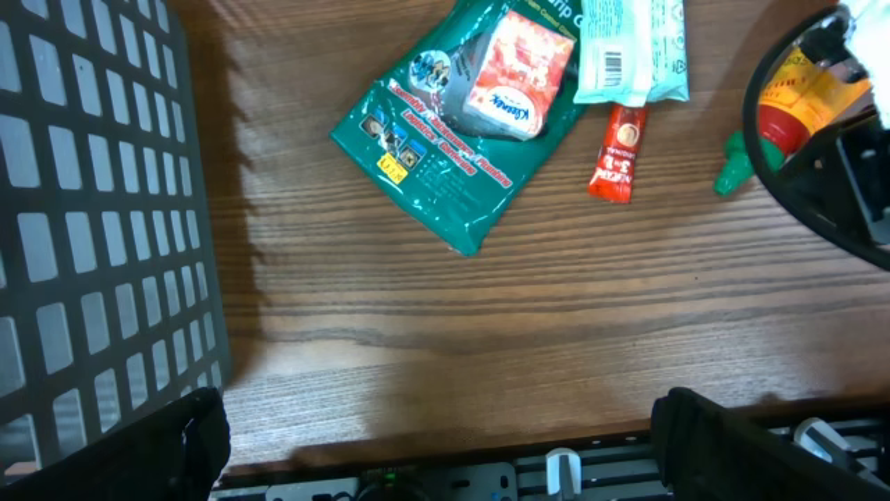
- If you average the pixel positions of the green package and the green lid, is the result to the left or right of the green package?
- Right.
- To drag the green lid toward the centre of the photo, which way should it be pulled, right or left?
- Left.
